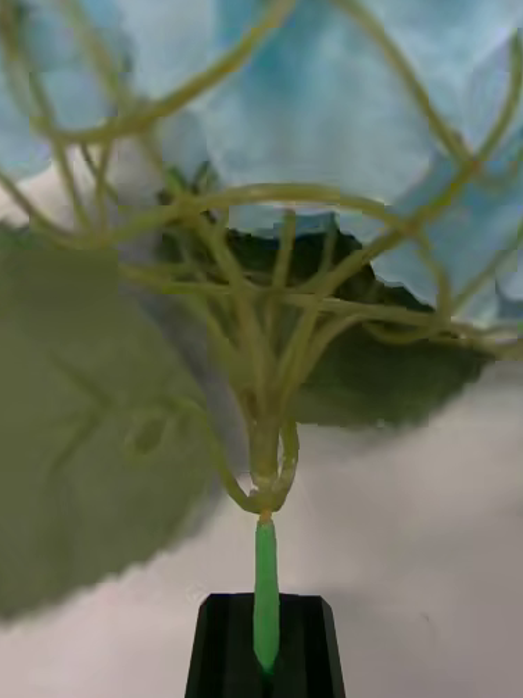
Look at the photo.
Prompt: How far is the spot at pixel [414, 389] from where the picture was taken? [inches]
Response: 5.4 inches.

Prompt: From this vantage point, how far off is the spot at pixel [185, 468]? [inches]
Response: 5.5 inches.

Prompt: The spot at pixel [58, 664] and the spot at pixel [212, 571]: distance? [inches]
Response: 1.8 inches.

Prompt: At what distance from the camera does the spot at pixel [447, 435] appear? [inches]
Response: 5.3 inches.

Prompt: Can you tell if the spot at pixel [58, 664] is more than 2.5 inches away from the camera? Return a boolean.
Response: True

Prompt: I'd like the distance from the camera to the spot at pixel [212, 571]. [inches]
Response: 5.3 inches.

